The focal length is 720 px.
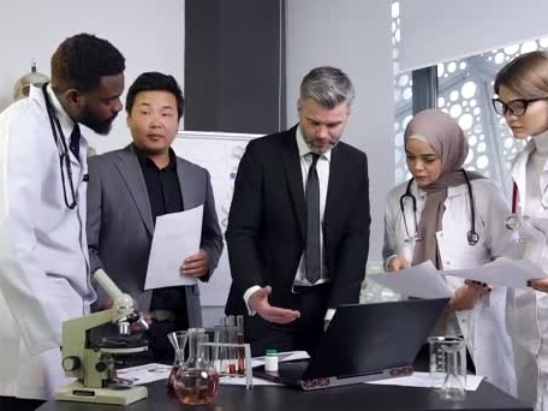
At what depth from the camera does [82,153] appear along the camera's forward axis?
2280 mm

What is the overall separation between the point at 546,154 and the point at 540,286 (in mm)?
487

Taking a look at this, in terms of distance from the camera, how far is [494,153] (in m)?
3.32

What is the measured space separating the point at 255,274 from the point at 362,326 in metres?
0.74

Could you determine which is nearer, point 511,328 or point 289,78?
point 511,328

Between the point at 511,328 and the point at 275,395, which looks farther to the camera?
the point at 511,328

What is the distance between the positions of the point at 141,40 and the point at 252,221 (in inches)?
86.0

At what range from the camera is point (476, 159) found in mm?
3399

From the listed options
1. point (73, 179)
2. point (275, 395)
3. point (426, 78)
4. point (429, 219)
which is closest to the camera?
point (275, 395)

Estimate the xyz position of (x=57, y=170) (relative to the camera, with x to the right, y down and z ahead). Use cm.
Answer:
(-63, -10, 209)

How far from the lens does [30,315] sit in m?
1.97

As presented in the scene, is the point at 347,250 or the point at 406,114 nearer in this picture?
the point at 347,250

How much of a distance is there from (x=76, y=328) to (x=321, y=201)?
1.07 metres

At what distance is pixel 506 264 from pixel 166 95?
1519 millimetres

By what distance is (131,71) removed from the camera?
14.0ft

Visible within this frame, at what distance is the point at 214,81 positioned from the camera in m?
4.18

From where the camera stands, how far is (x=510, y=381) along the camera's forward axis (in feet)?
8.08

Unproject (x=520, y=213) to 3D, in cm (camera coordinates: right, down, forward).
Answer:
(79, 2, 230)

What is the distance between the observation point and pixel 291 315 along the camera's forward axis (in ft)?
7.02

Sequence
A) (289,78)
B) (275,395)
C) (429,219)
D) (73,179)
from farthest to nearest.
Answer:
(289,78), (429,219), (73,179), (275,395)

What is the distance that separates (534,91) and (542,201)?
0.34m

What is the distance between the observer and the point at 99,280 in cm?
195

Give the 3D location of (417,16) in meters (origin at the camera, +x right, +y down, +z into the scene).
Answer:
(0.71, -0.93, 3.55)
